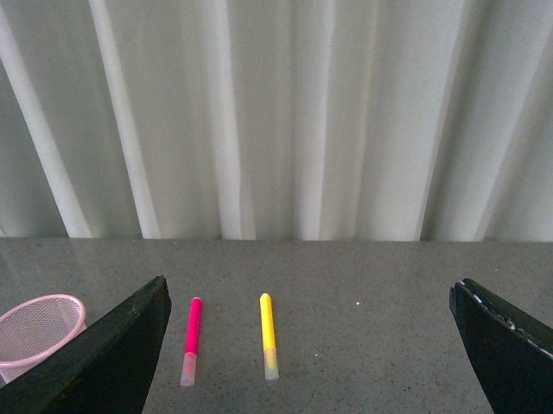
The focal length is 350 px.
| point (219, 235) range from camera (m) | 0.688 |
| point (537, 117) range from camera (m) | 0.537 |
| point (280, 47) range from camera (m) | 0.513 |
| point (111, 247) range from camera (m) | 0.625 |
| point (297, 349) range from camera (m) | 0.431 |
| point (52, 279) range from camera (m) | 0.556 |
